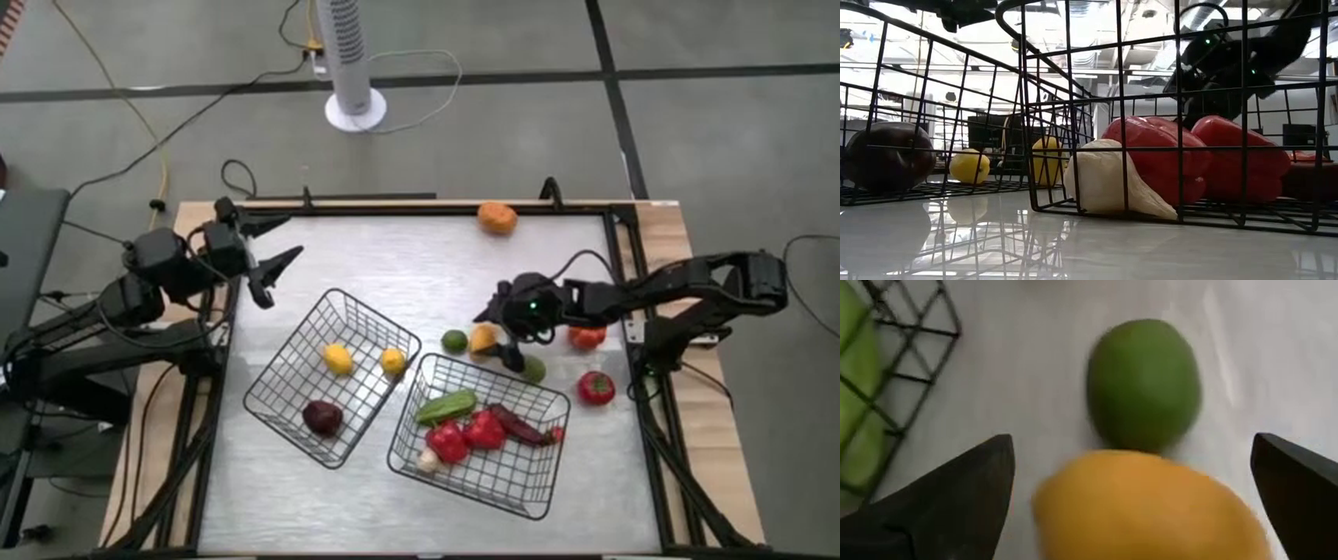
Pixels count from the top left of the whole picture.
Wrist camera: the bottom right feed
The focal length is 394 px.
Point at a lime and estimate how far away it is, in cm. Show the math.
Pixel: (1143, 384)
Edges: (1086, 387), (1200, 387)
Span in pixels = 1200 − 1086 = 114 px
Actual span ≈ 4.2 cm
Distance = focal length × actual span ÷ span in pixels = 394 × 4.2 ÷ 114 = 14.5 cm
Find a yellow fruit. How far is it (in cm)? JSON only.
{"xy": [1155, 527], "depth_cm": 10.0}
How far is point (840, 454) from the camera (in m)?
0.158
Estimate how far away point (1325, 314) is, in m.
0.188
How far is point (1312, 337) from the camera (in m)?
0.183
